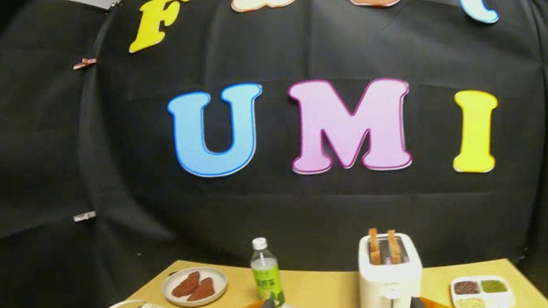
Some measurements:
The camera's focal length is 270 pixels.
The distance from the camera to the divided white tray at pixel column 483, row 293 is 38.8 cm.
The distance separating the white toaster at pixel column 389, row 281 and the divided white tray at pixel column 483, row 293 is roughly 28.9 cm.
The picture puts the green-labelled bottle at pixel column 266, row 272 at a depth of 50.4 cm.
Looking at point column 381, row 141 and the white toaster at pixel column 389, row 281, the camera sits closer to the white toaster at pixel column 389, row 281.
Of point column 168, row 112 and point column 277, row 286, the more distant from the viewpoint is point column 168, row 112.
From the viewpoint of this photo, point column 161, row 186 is 85.1 cm away.
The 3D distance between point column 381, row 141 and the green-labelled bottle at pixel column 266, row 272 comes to 50.1 cm.
